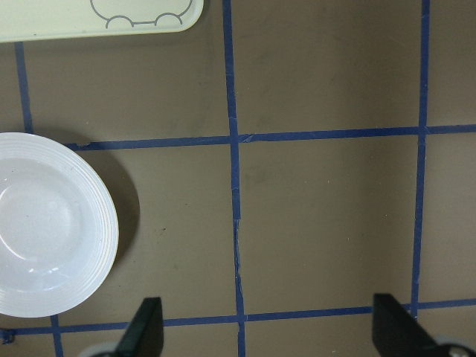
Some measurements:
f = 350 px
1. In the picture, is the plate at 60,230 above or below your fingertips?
Above
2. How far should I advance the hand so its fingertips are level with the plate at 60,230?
26.6 centimetres
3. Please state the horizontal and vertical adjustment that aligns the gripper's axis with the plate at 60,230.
Left by 23.5 centimetres / down by 3.7 centimetres
